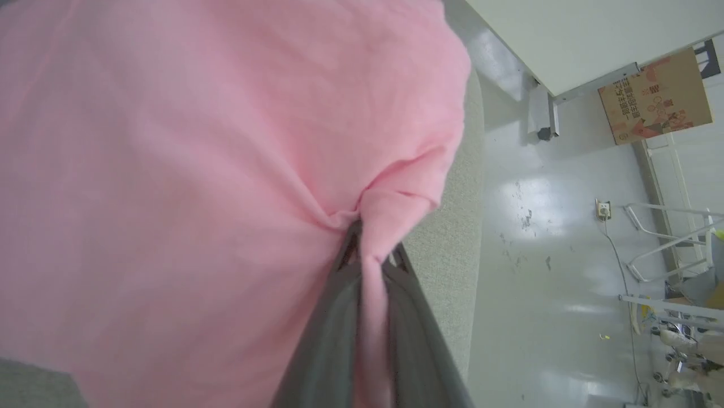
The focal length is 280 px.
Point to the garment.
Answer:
(198, 170)

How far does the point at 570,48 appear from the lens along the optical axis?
99.4 cm

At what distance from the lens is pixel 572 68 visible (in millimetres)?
1079

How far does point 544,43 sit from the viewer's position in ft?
3.241
